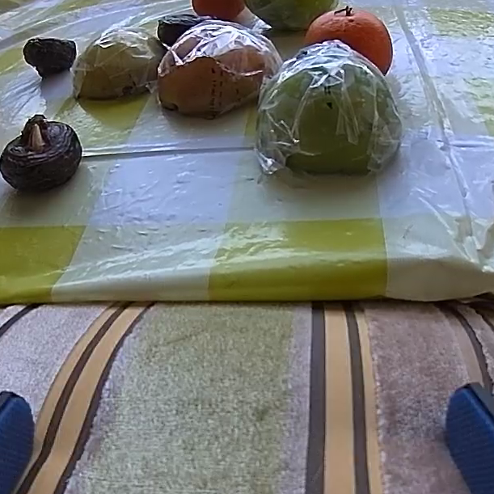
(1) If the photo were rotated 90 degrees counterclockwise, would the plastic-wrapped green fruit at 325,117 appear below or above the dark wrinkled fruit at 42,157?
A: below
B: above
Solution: B
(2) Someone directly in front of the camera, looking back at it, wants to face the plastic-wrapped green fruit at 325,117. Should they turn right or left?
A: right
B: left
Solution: B
